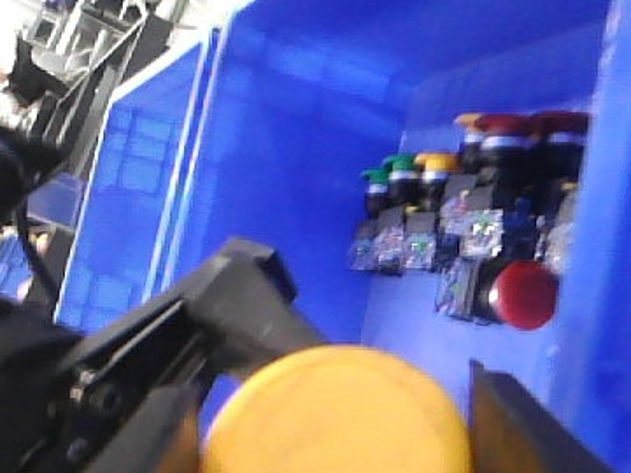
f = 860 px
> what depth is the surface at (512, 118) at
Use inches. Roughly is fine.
Maybe 18 in.
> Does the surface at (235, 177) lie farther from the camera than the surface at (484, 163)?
Yep
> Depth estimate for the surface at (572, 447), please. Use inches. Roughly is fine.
It's roughly 4 in from the lens.
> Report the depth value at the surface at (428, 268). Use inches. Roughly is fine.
Estimated at 22 in.
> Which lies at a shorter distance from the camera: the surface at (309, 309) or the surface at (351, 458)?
I'd say the surface at (351, 458).
